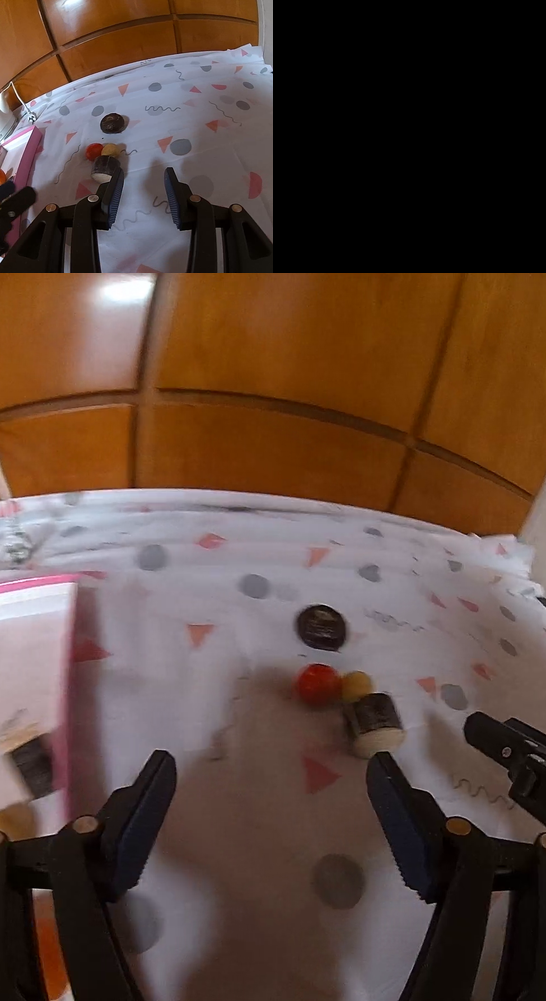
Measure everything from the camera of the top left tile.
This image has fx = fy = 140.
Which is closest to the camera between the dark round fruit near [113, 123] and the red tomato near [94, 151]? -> the red tomato
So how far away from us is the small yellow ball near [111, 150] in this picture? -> 19.7 cm
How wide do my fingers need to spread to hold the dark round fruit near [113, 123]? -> 4.3 cm
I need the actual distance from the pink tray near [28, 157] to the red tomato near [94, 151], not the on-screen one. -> 16.1 cm
